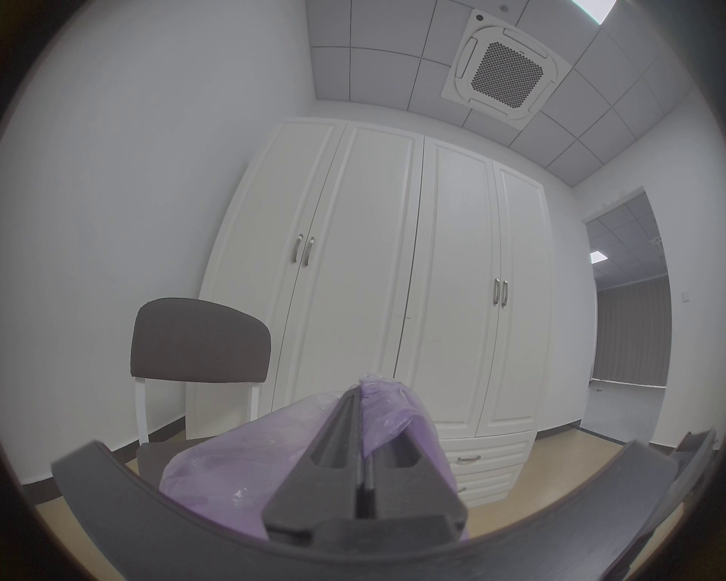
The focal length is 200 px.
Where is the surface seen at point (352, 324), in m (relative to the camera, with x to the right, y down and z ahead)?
(-0.035, 0.113, 0.658)

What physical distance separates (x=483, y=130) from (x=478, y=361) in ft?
7.46

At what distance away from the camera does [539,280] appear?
0.73 meters

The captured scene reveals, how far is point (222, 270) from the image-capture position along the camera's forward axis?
0.66 meters

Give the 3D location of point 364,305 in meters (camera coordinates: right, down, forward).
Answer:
(0.006, 0.047, 0.670)

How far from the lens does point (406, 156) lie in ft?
2.57

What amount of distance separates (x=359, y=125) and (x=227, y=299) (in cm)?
100.6

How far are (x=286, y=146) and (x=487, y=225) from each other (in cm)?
100.3

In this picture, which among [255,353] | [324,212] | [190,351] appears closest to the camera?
[190,351]

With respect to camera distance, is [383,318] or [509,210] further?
[509,210]

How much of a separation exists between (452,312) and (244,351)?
2.296 feet

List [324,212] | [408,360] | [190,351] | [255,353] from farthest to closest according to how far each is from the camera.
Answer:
[324,212] → [408,360] → [255,353] → [190,351]

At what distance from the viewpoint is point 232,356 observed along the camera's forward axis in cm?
45.8

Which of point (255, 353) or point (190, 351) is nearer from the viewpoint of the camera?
point (190, 351)

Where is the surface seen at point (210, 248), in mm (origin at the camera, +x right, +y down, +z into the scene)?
(-647, -181, 693)

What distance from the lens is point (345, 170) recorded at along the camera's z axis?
0.75 m

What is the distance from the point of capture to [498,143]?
1548mm

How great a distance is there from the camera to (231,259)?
668 millimetres

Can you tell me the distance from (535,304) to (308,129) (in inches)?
54.09

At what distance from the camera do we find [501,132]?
140.9 centimetres

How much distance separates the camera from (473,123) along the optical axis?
1.45m

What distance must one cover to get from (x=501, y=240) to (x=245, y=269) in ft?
3.52
